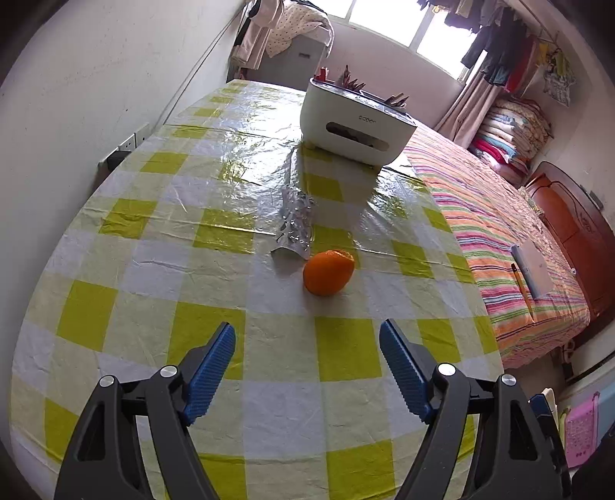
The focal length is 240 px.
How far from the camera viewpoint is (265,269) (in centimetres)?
21.0

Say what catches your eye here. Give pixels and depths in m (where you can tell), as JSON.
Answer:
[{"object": "wall", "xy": [96, 96]}, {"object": "silver foil blister pack", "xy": [294, 221], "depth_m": 0.234}, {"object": "white tissue-box organiser", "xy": [356, 119], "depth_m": 0.323}, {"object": "yellow-checked table", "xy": [146, 308], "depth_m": 0.152}]

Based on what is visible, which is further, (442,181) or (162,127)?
(442,181)

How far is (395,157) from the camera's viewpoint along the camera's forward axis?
1.256ft

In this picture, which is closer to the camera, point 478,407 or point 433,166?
point 478,407

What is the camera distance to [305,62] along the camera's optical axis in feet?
4.515

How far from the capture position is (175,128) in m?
0.325

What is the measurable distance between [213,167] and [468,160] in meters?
1.260

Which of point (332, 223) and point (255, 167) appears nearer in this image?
point (332, 223)

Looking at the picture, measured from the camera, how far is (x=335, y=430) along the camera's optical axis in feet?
0.459

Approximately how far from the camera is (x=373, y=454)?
5.18 inches

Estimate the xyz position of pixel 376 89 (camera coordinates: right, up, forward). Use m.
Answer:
(0.736, 1.837, 1.952)

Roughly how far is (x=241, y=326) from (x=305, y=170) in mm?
257

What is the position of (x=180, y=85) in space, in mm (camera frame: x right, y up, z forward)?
(-480, 660, 605)

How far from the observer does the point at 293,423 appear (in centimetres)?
13.7

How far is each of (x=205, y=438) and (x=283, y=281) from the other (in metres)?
0.145

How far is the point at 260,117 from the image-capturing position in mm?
432

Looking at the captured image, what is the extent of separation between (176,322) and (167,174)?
199mm
